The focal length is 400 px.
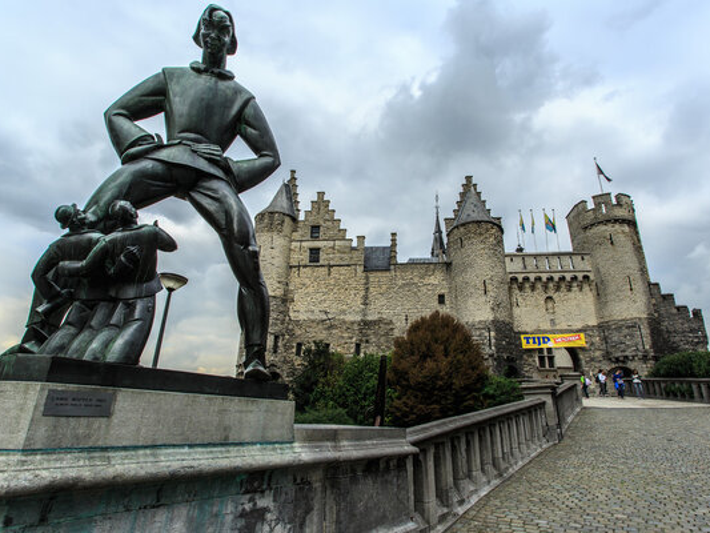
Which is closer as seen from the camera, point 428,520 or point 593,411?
point 428,520

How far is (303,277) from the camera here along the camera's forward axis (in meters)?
29.6

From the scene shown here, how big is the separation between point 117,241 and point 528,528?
151 inches

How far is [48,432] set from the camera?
1333 millimetres

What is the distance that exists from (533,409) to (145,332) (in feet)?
24.0

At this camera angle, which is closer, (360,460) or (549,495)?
(360,460)

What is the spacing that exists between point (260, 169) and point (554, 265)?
3163 centimetres

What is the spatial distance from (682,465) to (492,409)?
3.03 metres

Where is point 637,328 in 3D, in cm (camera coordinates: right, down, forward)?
(1883, 414, 2664)

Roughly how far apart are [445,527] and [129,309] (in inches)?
124

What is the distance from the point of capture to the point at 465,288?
2767 centimetres

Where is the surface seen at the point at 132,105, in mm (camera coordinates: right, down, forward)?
(-1419, -1023, 2522)

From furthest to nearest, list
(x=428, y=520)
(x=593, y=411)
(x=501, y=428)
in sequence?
(x=593, y=411)
(x=501, y=428)
(x=428, y=520)

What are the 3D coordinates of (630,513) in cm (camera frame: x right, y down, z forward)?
(257, 231, 373)

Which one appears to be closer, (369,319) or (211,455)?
(211,455)

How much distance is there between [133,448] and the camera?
60.1 inches

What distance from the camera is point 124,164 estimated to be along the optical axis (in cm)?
232

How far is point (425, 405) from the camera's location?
15.0 metres

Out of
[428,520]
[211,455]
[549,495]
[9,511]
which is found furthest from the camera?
[549,495]

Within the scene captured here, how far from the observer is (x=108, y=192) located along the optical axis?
2.15 m

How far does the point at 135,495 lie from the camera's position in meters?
1.46

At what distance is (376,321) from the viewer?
2858 centimetres

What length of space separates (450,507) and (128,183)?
12.2 ft
